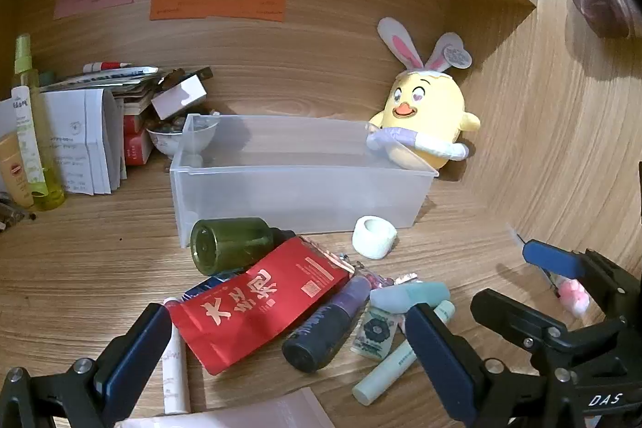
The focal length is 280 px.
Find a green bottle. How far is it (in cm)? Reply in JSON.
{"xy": [229, 245], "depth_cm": 19.7}
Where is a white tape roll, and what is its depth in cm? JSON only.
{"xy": [374, 236], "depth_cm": 24.5}
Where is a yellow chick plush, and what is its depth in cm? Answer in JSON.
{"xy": [425, 121], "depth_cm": 36.7}
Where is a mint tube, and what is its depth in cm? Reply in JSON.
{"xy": [399, 358], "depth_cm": 15.5}
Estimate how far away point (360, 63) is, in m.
0.427
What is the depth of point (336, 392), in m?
0.152
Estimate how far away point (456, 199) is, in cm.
38.8
